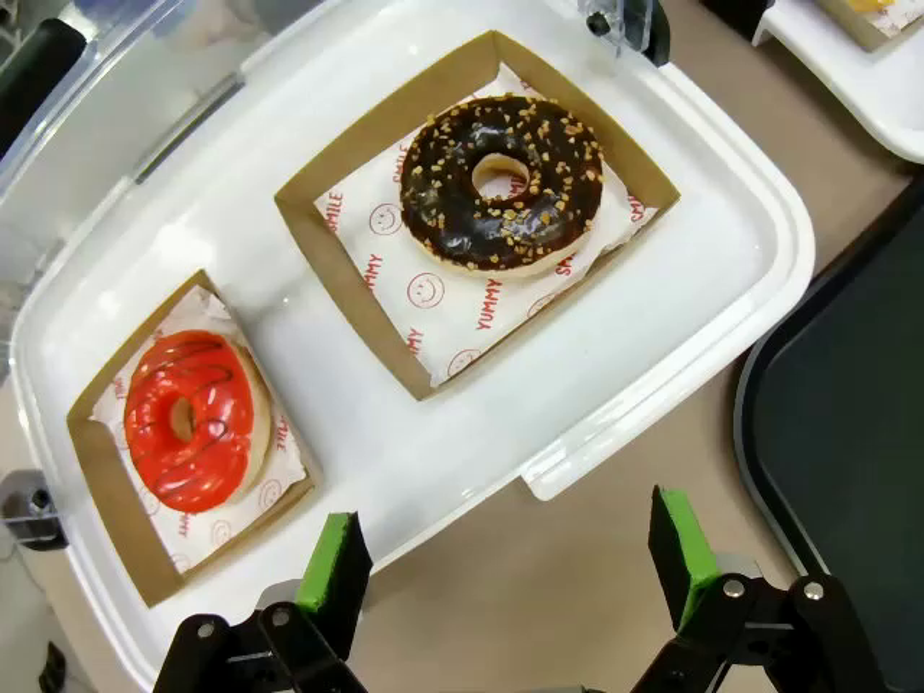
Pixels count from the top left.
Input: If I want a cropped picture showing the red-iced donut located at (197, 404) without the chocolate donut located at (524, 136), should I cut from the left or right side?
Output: Right
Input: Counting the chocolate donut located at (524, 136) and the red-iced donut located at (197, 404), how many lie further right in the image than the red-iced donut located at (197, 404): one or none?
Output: One
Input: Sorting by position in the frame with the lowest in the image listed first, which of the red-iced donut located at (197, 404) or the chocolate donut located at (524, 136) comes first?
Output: The red-iced donut
